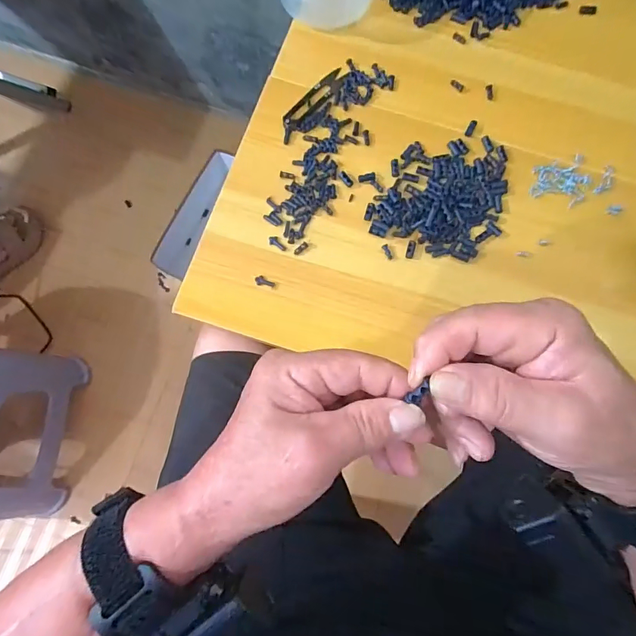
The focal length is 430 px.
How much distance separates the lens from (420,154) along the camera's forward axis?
46.9 centimetres

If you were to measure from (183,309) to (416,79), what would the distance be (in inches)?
14.48

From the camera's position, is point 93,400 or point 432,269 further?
point 93,400

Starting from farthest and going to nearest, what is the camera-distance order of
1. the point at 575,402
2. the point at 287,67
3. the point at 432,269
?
the point at 287,67 > the point at 432,269 > the point at 575,402

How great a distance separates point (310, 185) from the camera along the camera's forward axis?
461 mm

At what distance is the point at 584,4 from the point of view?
0.510 metres

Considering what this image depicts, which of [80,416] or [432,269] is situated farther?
[80,416]

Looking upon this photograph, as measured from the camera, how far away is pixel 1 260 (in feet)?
3.112

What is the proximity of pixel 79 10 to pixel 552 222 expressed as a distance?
105.0 centimetres

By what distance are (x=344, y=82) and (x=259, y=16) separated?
42.2 centimetres

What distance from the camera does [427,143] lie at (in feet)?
1.544

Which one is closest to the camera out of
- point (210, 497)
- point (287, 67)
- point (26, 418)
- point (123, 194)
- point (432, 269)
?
point (210, 497)

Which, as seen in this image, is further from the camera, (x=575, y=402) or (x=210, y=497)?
(x=210, y=497)

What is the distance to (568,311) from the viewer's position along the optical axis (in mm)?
194

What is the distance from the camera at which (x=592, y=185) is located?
1.510 ft

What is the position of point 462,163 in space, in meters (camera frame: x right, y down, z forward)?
(0.156, -0.167, 0.463)

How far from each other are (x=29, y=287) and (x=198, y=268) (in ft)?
2.453

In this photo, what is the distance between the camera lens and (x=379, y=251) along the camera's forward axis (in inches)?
17.59

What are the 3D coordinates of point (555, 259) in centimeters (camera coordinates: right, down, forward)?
(24.6, -6.1, 44.4)

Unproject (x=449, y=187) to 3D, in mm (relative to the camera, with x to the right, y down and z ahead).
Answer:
(140, -139, 456)

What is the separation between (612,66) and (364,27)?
0.290 m

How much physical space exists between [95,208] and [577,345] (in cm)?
106.3

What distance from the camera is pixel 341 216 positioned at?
1.494 feet
